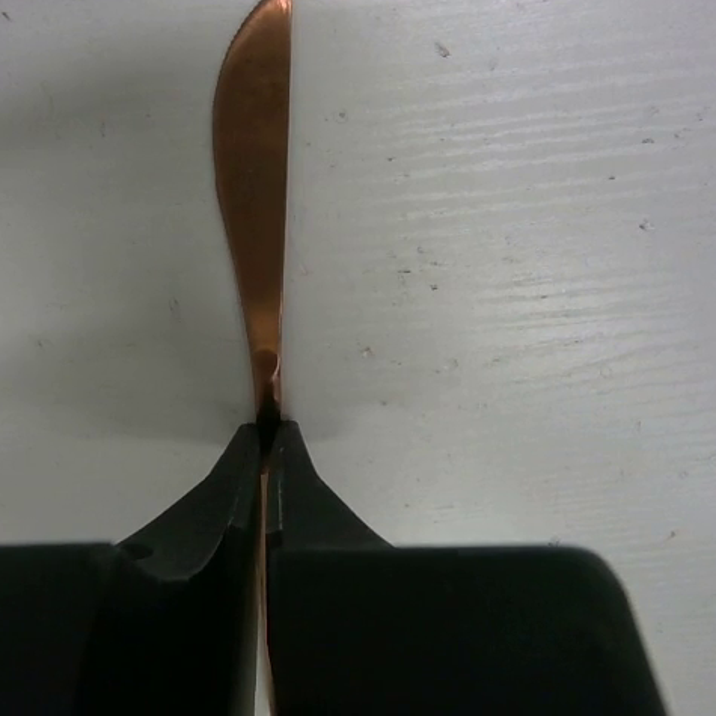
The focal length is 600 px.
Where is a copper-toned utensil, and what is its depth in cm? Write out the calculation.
Position in the image: (257, 204)
Edge pixels: (219, 203), (285, 205)
Size in pixels = √((285 − 219)² + (205 − 203)²) = 66 px
Real size ≈ 1.4 cm
Distance = focal length × real size / size in pixels = 600 × 1.4 / 66 = 12.7 cm
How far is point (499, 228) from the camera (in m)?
0.125
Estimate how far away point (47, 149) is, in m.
0.121
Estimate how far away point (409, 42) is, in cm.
11.0
